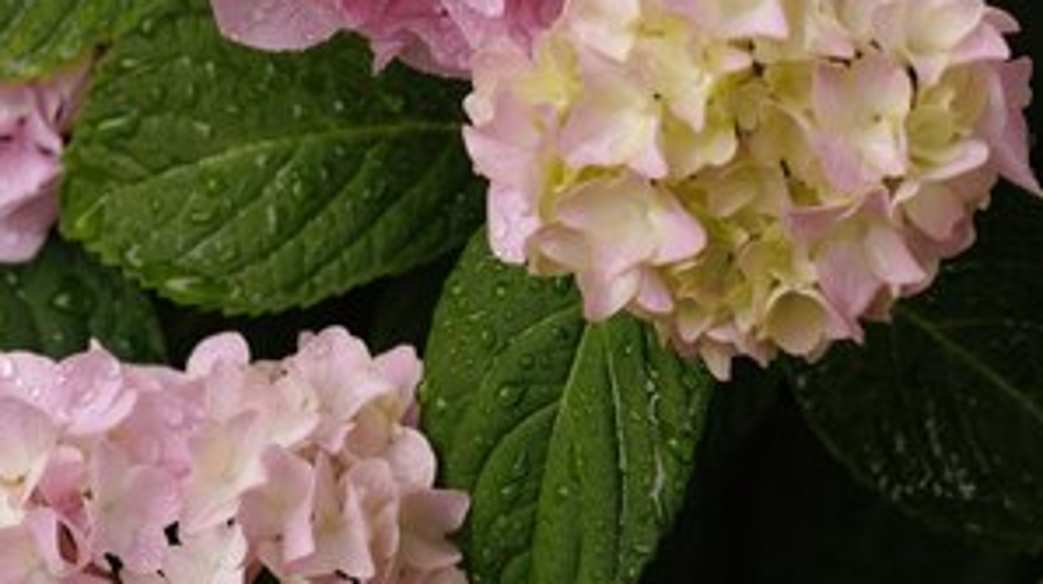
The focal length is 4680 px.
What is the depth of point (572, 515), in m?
0.982
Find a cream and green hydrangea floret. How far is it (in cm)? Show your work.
Pixel: (747, 117)
Edge pixels: (474, 159), (1027, 68)
Span in the image = sqrt((1027 - 474)^2 + (159 - 68)^2) = 560 px
Actual span: about 10.9 cm
Depth = focal length * actual span / span in the image = 4680 * 10.9 / 560 = 91.1 cm
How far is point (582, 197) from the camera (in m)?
0.917
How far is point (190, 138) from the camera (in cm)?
104.0
